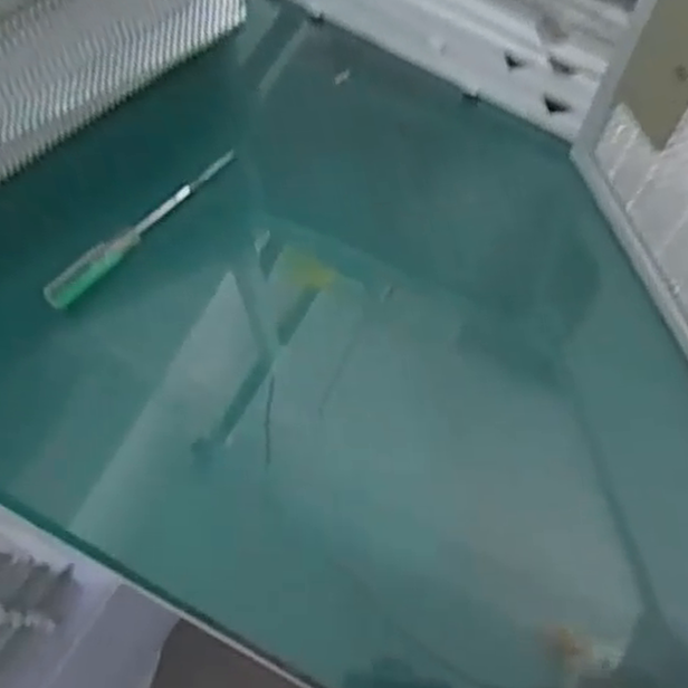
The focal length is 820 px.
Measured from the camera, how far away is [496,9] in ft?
1.53

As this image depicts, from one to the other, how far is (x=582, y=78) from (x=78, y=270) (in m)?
0.29

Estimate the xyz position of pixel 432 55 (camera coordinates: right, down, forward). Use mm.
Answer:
(52, -170, 484)

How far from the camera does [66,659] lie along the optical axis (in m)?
0.87

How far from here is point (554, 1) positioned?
1.536 feet

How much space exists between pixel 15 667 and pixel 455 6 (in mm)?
713

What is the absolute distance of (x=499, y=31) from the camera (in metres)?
0.47

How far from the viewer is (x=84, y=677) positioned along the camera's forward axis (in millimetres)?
937

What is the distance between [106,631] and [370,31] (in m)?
0.73

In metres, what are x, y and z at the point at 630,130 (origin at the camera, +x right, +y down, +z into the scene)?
(0.139, -0.104, 0.400)

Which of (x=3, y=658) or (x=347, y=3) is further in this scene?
(x=3, y=658)

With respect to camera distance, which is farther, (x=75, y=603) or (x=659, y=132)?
(x=75, y=603)

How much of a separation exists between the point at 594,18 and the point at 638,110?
10.7 cm

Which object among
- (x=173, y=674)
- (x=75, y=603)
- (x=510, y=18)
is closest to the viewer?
(x=510, y=18)

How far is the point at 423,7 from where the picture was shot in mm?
479

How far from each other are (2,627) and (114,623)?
0.24 meters

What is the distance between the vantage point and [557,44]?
1.499 feet

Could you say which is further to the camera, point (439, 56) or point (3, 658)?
point (3, 658)

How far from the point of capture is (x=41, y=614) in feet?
2.71

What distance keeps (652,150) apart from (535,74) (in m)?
0.10

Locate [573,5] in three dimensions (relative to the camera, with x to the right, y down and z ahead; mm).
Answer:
(130, -191, 465)

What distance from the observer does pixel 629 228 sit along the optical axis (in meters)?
0.43

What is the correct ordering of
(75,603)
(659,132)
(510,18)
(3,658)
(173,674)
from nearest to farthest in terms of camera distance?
(659,132)
(510,18)
(3,658)
(75,603)
(173,674)
